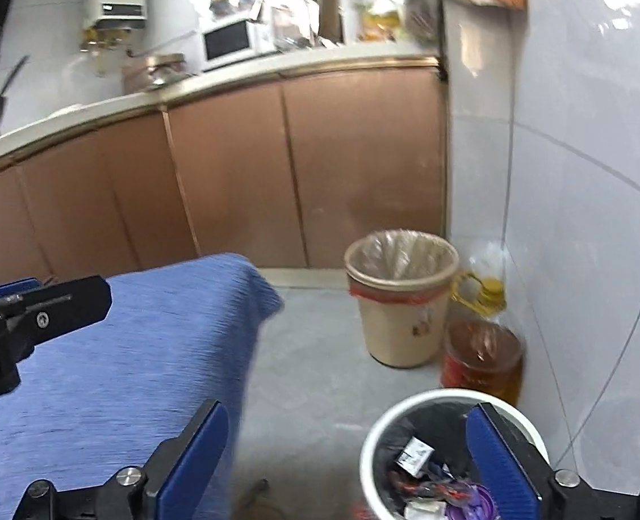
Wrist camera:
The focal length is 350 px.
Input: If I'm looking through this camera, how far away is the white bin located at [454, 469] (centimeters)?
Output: About 48.6cm
